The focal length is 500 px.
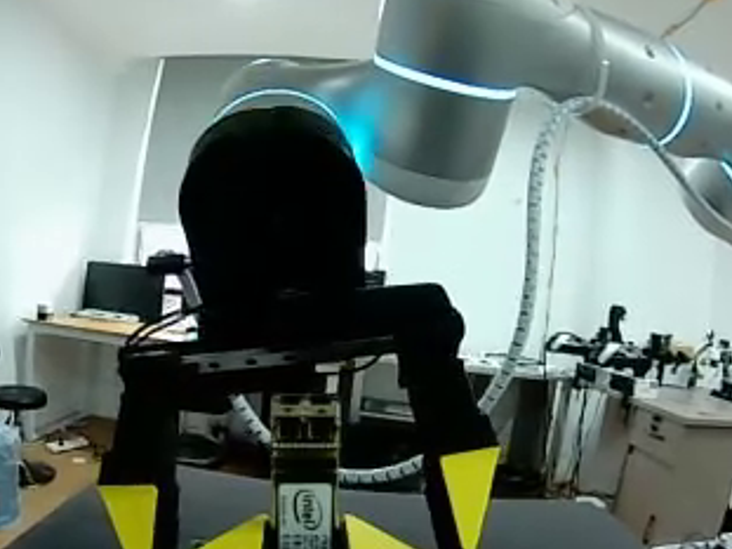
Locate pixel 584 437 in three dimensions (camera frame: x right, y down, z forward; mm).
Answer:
(1177, 811, 2333)

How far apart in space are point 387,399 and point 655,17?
254.5cm

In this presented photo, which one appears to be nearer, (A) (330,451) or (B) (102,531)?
(A) (330,451)

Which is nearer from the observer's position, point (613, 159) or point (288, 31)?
point (288, 31)

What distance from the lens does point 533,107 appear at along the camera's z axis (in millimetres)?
3054

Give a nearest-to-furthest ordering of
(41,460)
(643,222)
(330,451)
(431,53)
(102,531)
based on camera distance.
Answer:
(330,451) → (431,53) → (102,531) → (41,460) → (643,222)

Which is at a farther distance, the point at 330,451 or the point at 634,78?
the point at 634,78

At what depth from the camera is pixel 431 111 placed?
11.12 inches

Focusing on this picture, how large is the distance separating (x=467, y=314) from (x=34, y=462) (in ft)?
8.408

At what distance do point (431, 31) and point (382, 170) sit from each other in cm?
9.5

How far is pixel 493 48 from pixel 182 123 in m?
3.252

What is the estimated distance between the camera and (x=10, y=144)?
81.04 inches

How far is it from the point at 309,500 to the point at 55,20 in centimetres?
314.3

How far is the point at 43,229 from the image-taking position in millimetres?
2446

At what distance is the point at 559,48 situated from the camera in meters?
0.275

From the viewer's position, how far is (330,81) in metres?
0.319

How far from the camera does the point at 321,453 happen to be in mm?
116

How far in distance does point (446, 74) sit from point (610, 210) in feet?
10.320

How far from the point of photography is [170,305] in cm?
291.9

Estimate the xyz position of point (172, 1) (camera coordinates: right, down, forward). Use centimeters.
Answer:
(-100.4, -156.0, 231.0)

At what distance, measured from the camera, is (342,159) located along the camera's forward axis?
16.8 cm

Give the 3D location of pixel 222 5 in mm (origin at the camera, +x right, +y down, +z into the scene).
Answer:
(-739, -1522, 2393)

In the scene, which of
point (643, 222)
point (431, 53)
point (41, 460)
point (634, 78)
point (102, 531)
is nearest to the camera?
point (431, 53)
